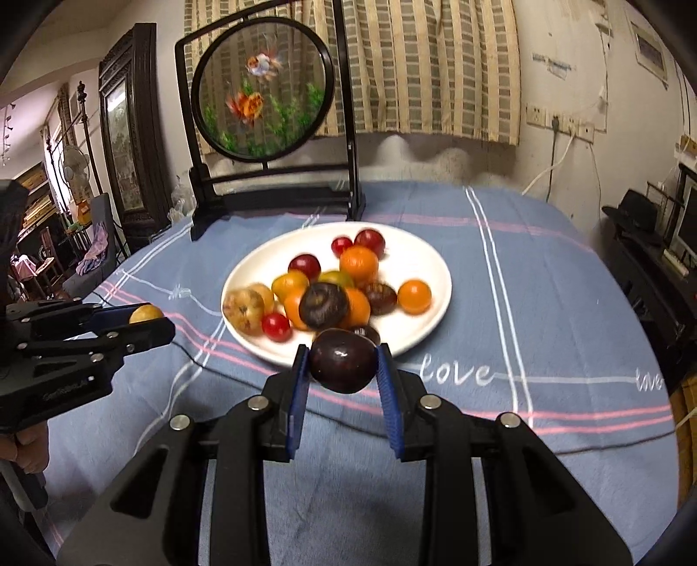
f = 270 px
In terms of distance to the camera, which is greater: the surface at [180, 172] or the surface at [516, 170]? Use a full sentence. Between the surface at [516, 170] and the surface at [180, 172], the one that lies farther from the camera is the surface at [180, 172].
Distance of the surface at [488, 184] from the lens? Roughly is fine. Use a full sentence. The depth of the surface at [488, 184] is 36 in.
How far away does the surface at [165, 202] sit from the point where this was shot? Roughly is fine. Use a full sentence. From the look of it, the surface at [165, 202] is 51 in from the camera.
